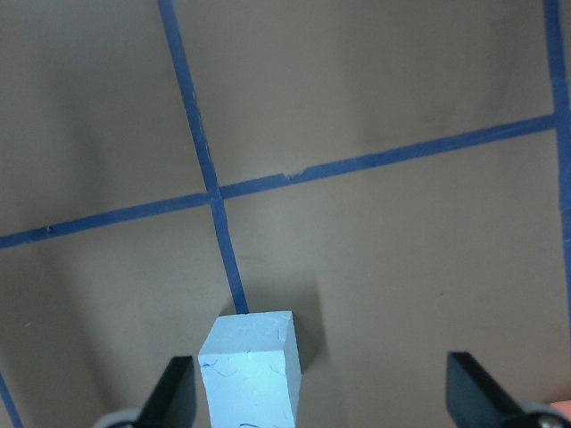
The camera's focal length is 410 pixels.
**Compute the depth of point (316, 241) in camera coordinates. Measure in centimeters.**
Depth: 30.9 centimeters.

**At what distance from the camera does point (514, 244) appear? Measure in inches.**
About 11.6 inches.

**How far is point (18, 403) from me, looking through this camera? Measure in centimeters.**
It's 37.3 centimeters away.

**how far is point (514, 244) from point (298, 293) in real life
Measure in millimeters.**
It's about 160 millimeters.

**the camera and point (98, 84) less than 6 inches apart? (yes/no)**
no

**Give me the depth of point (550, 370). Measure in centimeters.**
Roughly 31.4 centimeters from the viewpoint.

